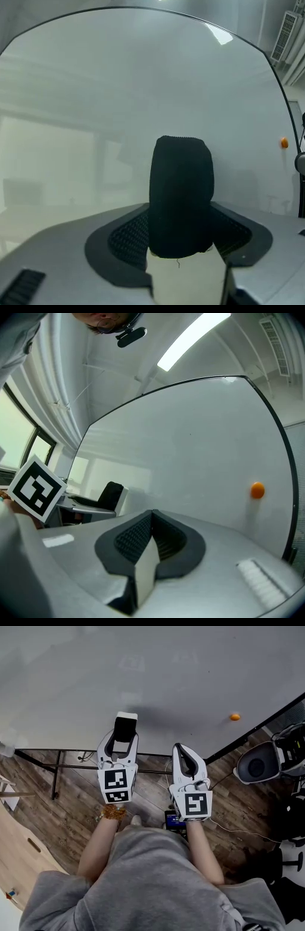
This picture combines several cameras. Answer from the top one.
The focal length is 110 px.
Of the eraser near (181,194) and the spot at pixel (134,112), the camera is closer to the eraser near (181,194).
The spot at pixel (223,56) sits 203 mm from the camera.
The spot at pixel (90,164) appears at a camera distance of 159 mm.
The depth of the spot at pixel (98,91) is 174 mm.
Seen from the camera, the spot at pixel (279,191) lies at a depth of 153 mm.
The spot at pixel (265,139) has a depth from the camera of 171 mm.
